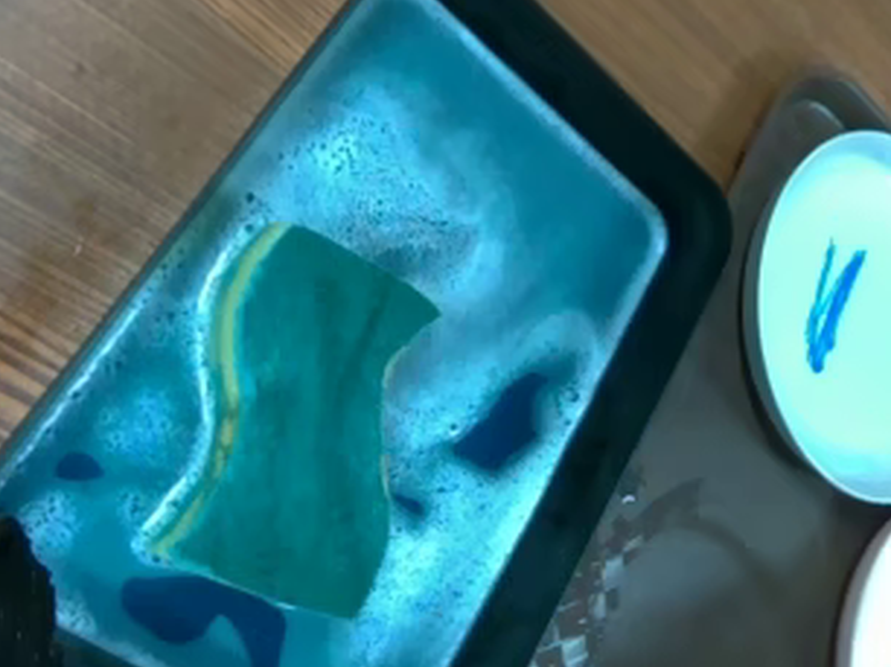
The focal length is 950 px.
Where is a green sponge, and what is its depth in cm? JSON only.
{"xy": [283, 522], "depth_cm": 32.1}
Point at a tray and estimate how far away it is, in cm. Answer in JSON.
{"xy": [449, 144], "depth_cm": 37.2}
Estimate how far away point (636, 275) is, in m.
0.413
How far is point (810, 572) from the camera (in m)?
0.453
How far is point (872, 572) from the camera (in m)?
0.467
